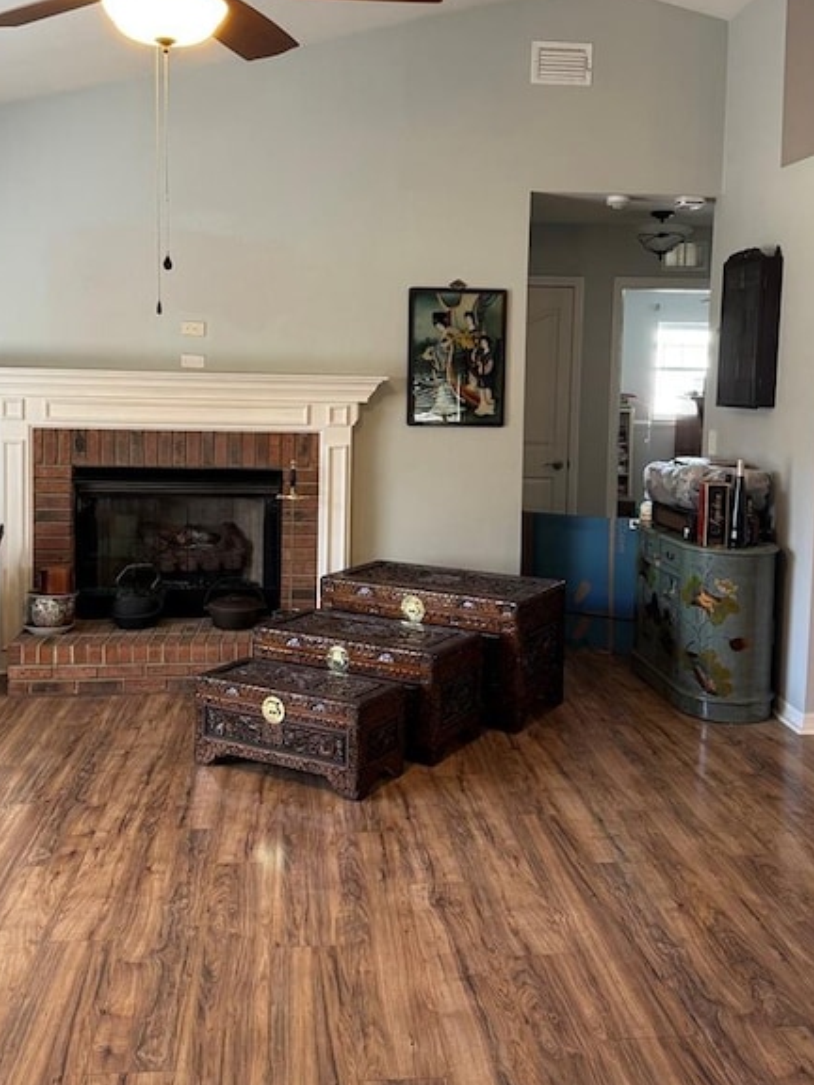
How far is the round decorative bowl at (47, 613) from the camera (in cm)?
464.5
